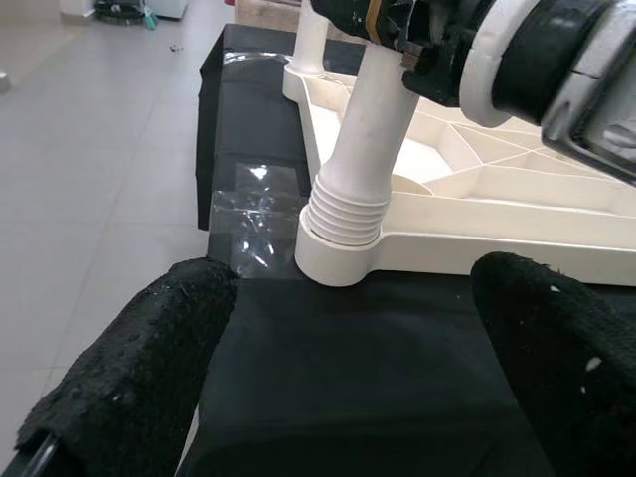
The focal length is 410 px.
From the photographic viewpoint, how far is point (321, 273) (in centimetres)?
27.3

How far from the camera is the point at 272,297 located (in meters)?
0.264

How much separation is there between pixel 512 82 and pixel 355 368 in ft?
0.549

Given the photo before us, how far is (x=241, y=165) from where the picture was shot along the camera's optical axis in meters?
0.397

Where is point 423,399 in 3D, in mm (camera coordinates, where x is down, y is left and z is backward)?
(91, -58, -225)

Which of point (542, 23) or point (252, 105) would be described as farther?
point (252, 105)

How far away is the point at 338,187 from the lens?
0.795 ft

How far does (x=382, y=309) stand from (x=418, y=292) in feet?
0.114

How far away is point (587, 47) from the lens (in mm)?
120

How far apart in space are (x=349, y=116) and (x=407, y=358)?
14.8cm

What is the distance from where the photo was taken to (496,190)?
1.250 ft

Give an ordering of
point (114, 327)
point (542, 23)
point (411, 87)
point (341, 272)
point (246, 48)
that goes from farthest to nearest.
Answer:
point (246, 48) → point (341, 272) → point (411, 87) → point (542, 23) → point (114, 327)

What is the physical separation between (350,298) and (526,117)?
16.5cm

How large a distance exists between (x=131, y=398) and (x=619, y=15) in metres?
0.150

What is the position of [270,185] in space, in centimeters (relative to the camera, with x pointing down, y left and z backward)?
(-4.8, 4.6, -37.5)

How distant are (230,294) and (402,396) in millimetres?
164

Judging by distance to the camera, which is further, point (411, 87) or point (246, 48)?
point (246, 48)

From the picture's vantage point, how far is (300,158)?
428 mm

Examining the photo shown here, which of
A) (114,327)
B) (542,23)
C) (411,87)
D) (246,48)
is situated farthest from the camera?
(246,48)

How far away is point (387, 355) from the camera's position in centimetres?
24.5

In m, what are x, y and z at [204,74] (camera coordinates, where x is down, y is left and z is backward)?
(-0.360, 0.258, -0.891)

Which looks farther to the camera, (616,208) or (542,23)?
(616,208)

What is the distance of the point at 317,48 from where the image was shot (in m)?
0.520
